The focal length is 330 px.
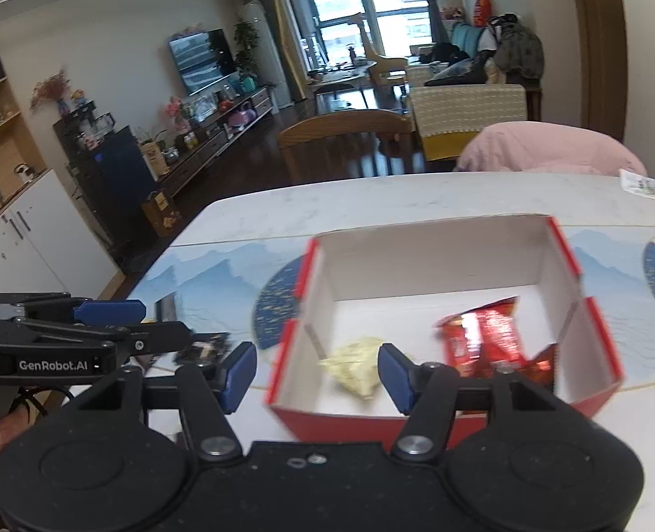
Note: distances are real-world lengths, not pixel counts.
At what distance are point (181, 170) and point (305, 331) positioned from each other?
2.804 meters

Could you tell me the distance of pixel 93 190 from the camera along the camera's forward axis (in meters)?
1.959

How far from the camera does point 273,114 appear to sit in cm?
438.0

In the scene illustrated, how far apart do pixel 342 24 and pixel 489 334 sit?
501.7cm

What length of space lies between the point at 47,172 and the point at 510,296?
231.5 cm

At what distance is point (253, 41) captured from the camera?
3.725 m

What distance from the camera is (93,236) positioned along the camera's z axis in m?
1.845

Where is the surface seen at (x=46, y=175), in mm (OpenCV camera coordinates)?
(-1715, -570, 1459)

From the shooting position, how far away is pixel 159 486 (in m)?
0.041

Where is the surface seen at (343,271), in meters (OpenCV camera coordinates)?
(0.020, 0.007, 0.410)

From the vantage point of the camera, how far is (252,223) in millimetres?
668

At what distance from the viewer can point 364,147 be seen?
2746mm

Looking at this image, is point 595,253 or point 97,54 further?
point 97,54

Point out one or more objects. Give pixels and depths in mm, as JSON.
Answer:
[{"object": "copper-red bag", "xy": [504, 347], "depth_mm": 295}, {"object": "pale yellow packet", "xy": [356, 364], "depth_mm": 312}]

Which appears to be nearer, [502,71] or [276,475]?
[276,475]

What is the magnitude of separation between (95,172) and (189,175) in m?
0.971

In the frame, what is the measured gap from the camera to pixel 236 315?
1.566 feet

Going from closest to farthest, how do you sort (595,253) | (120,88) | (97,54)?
(595,253)
(97,54)
(120,88)
